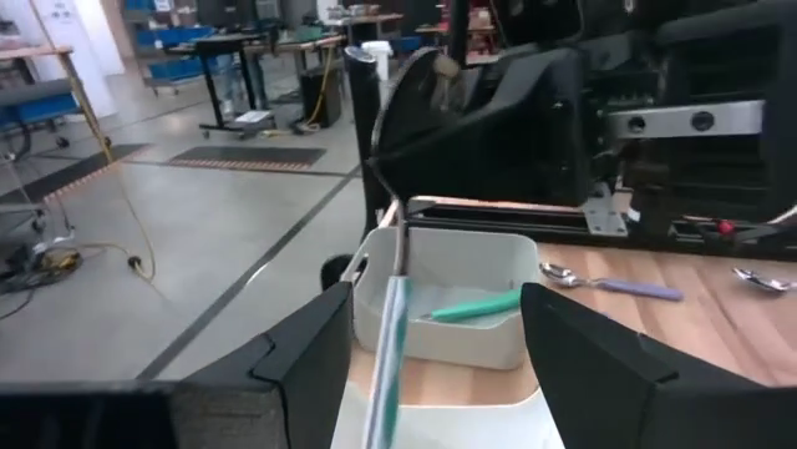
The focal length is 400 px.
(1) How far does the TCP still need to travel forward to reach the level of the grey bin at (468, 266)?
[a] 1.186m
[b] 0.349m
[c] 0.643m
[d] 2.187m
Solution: b
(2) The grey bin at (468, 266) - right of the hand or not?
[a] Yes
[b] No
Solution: a
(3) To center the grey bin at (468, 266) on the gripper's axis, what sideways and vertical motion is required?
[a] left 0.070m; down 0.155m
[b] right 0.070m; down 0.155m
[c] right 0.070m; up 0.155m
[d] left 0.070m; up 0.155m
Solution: b
